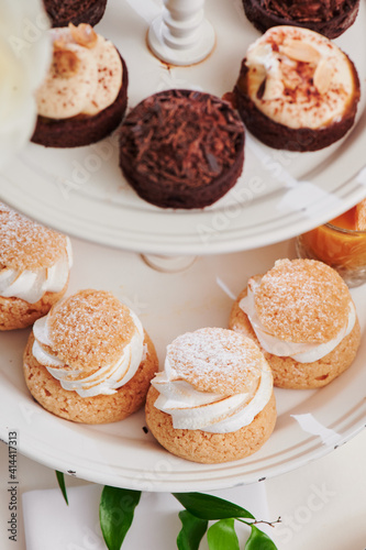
[request] What's the distance from my viewpoint to the whipped cream filling located at (210, 403)? Give it in mm.
[reply] 563
[request] Say how much deeper the green leaf located at (210, 506) sits than the surface at (222, 200). Give it in mm.
[reply] 130
[request] How far from the whipped cream filling located at (210, 403) is the green leaf located at (210, 506)? Give it in mm.
[reply] 82
[request] The surface at (350, 46) — depth? Give it in mm.
[reply] 503
[request] Taking depth into account, what's the distance between the surface at (22, 463) and the surface at (222, 200)? Give it in mm.
[reply] 243
[request] how about the surface at (119, 395), is it farther than 1000mm from the camera
[reply] no
[request] Based on this photo, what's the distance between the surface at (119, 395) and the surface at (350, 46)? Give it in mm.
[reply] 235
